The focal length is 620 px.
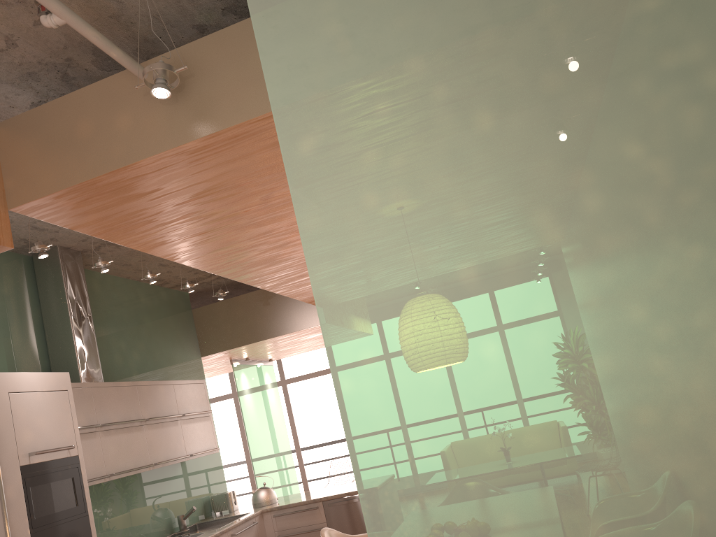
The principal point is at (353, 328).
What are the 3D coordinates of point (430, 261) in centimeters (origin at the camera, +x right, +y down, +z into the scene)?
(13, -12, 108)

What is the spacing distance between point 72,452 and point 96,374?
115 cm

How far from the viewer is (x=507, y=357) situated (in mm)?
1035

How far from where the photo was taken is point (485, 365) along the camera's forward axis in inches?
41.1

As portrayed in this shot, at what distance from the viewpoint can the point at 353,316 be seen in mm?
1113

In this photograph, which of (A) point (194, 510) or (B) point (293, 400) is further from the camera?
(B) point (293, 400)

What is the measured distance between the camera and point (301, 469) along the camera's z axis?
1132cm

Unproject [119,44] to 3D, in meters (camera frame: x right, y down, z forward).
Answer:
(-1.02, -1.24, 2.70)

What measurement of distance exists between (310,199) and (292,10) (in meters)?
0.37

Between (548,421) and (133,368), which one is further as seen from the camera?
(133,368)

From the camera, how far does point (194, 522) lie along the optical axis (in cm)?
615

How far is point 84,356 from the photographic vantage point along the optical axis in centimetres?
480

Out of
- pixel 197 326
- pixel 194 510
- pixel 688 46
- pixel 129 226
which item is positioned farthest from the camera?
pixel 197 326

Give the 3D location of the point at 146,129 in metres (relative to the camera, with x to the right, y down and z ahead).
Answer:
(-0.84, -0.81, 2.50)

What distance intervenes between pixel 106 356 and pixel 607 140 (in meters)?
5.23

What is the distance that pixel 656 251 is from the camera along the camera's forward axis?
0.98m

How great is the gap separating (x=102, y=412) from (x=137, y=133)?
9.20 feet

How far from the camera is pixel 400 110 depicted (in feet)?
3.66

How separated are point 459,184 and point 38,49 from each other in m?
2.35

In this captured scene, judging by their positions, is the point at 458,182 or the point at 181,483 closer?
the point at 458,182

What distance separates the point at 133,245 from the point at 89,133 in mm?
945

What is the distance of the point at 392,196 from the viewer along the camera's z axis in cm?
111

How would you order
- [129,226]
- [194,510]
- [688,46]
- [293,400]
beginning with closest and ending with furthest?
[688,46]
[129,226]
[194,510]
[293,400]
